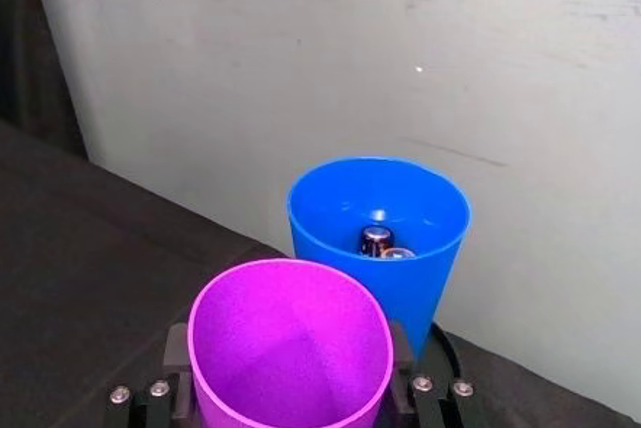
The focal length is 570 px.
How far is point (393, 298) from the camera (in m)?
0.183
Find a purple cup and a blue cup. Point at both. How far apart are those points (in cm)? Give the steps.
Purple cup: pixel (289, 337), depth ~ 14.7 cm
Blue cup: pixel (350, 195), depth ~ 23.2 cm
Gap across the image ~ 4.4 cm
Depth gap = 23.2 - 14.7 = 8.5 cm
Distance = sqrt(gap across the image**2 + depth gap**2) = sqrt(4.4**2 + 8.5**2) = 9.6 cm
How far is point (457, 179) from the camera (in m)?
0.656
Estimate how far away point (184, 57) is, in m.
0.852
